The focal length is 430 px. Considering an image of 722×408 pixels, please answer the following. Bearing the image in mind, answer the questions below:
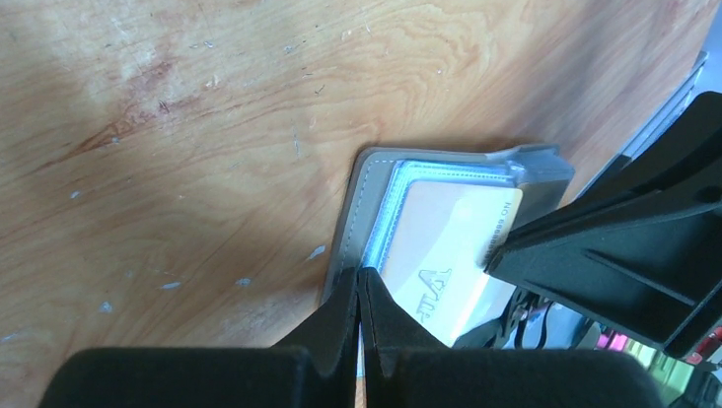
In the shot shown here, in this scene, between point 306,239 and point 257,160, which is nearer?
point 257,160

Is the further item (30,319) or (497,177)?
(497,177)

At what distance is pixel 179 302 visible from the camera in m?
0.10

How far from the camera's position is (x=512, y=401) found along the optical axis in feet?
0.10

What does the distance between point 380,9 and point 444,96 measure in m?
0.05

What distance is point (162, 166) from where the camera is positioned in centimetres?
8.7

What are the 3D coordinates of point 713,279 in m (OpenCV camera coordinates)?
(0.136, 0.029, 0.161)

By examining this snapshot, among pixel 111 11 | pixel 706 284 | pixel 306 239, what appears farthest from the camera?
pixel 706 284

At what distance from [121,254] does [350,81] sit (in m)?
0.07

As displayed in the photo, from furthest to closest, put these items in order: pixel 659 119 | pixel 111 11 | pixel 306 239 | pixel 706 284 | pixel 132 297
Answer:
pixel 659 119 → pixel 706 284 → pixel 306 239 → pixel 132 297 → pixel 111 11

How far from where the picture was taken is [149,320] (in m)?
0.10

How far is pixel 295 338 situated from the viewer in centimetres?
8.2

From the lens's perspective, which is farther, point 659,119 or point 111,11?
point 659,119

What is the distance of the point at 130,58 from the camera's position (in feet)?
0.25

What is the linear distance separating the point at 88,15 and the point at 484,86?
13.3 cm

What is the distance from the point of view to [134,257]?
0.09 meters

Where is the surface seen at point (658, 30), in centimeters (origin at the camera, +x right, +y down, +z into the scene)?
(20.7, -12.1, 29.6)

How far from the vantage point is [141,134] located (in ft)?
0.27

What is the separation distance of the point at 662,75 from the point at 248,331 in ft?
1.33

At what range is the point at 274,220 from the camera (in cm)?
11.6

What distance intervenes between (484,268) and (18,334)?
0.17 metres

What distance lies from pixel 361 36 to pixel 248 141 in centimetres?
4.0

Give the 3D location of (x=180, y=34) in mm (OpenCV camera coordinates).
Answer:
(-33, -31, 79)
